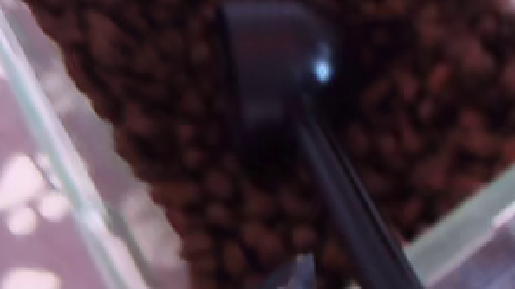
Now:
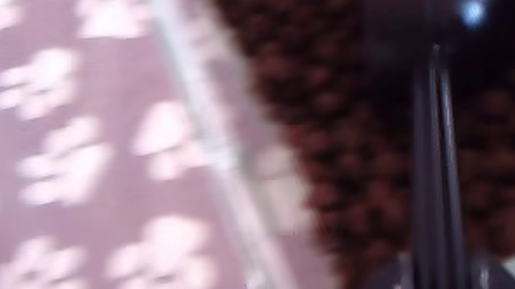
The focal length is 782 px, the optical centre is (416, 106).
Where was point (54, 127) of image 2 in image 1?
out of view
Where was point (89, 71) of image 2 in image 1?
out of view
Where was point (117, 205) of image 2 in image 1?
out of view
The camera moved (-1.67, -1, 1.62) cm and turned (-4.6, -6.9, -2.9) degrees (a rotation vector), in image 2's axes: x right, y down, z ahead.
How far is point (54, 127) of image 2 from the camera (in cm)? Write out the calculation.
Same point in image 1: out of view, so can't triangulate
Depth ~ 28.7 cm
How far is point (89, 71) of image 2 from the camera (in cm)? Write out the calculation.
Same point in image 1: out of view, so can't triangulate
Depth ~ 29.8 cm
